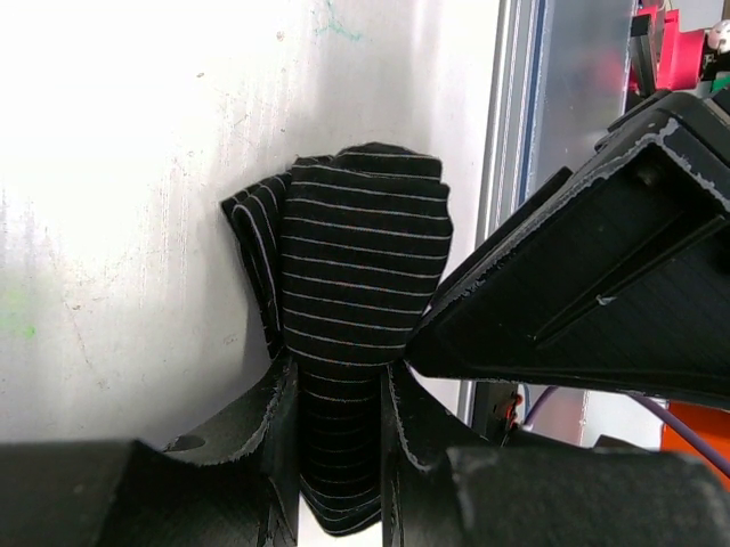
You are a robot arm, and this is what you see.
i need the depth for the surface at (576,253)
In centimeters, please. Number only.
10.2

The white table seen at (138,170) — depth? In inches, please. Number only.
4.0

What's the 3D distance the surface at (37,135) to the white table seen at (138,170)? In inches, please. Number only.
0.8

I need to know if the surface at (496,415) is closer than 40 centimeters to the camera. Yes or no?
Yes.

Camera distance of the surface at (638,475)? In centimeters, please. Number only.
3.3

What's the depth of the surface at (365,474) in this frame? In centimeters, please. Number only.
12.0

